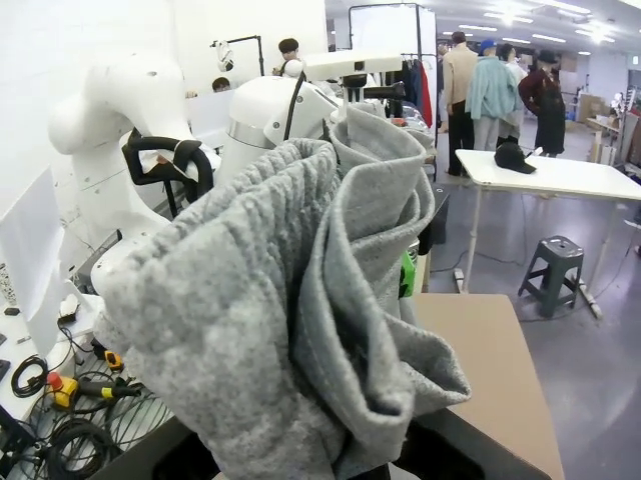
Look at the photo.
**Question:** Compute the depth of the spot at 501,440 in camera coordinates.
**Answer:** 0.50 meters.

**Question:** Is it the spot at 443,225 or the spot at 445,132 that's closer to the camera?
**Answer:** The spot at 443,225 is closer to the camera.

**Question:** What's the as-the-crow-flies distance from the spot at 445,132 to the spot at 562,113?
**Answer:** Best guess: 1.72 meters.

